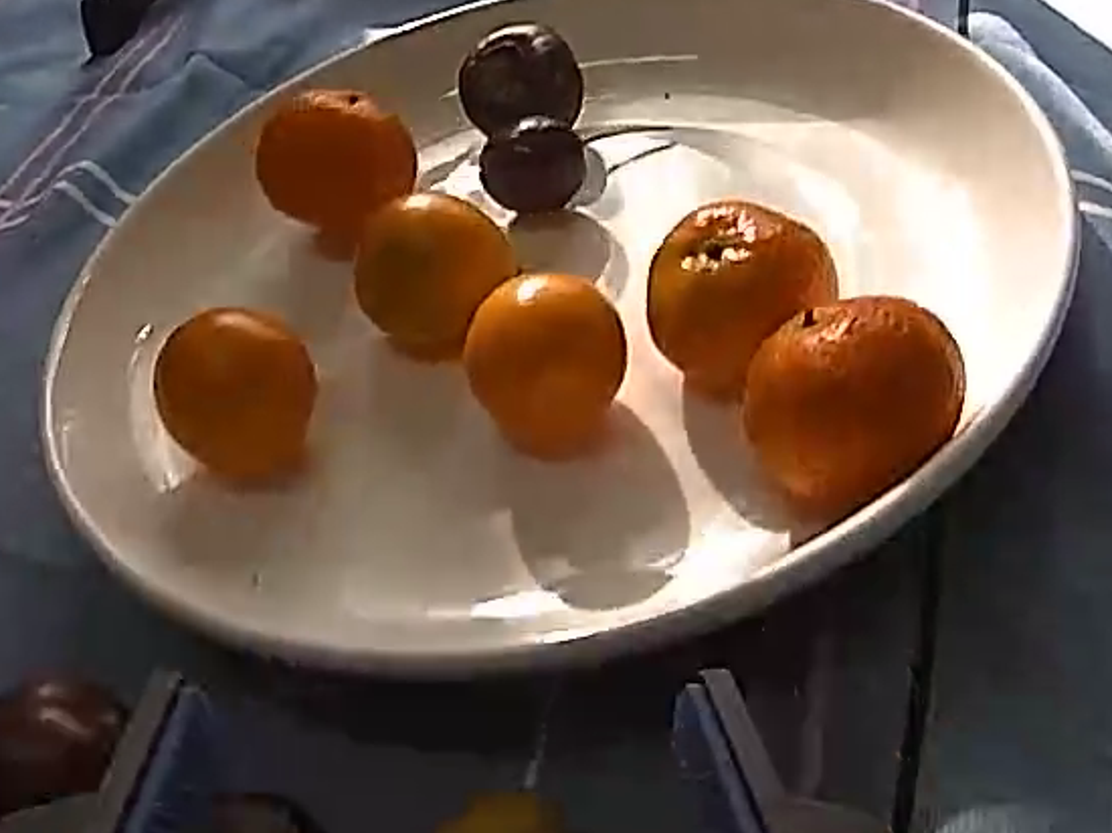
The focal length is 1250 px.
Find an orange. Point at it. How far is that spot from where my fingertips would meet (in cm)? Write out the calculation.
Where the fingertips would meet: at (457, 734), depth: about 12.9 cm
Orange: at (860, 387), depth: about 21.5 cm
Ahead = object depth - fingertip depth = 21.5 - 12.9 = 8.6 cm
Right of the fingertips: about 7.3 cm
Down from the fingertips: about -3.7 cm
Total distance = sqrt(ahead^2 + right^2 + down^2) = sqrt(8.6^2 + 7.3^2 + (-3.7)^2) = 11.9 cm
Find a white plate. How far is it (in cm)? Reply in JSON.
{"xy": [421, 550], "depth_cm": 26.5}
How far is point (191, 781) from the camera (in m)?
0.108
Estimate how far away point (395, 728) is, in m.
0.240
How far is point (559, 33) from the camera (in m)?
0.384
